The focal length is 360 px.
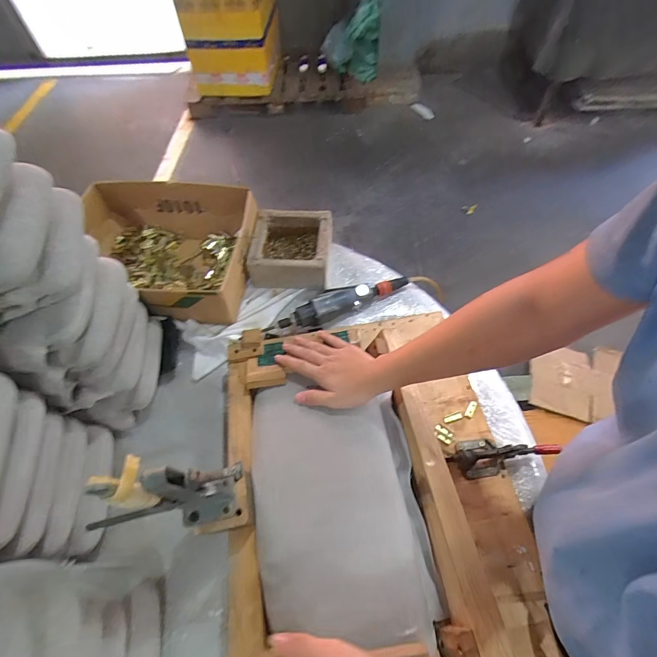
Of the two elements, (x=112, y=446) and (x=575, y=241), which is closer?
(x=112, y=446)

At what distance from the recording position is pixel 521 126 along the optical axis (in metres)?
2.21

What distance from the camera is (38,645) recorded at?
1.048 ft

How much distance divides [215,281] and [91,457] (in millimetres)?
407

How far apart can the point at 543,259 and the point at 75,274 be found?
205.4 cm

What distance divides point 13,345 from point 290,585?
17.94 inches

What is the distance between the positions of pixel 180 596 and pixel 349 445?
0.32m

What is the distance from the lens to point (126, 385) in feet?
1.98

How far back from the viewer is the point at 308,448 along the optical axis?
1.764 feet

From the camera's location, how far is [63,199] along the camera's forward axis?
50.7cm

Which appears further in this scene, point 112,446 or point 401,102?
point 401,102

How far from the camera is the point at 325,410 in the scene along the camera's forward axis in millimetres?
573

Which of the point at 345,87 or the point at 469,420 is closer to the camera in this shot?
the point at 469,420

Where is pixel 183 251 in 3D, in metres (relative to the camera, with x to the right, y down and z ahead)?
(-0.351, -0.187, 0.883)

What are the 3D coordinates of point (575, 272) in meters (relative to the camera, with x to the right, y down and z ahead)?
(0.236, -0.054, 0.349)

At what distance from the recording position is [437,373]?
0.49m

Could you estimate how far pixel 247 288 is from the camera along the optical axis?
31.38 inches

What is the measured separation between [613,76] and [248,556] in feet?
9.30

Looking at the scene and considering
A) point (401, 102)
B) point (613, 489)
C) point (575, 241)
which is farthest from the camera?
point (401, 102)

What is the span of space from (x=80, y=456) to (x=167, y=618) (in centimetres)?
26.3

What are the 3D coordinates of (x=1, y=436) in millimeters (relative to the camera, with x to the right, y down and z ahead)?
(-377, 125, 421)

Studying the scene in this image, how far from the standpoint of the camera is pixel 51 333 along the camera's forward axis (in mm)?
461

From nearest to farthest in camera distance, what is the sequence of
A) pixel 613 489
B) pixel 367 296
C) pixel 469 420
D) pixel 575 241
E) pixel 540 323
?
pixel 613 489
pixel 540 323
pixel 469 420
pixel 367 296
pixel 575 241
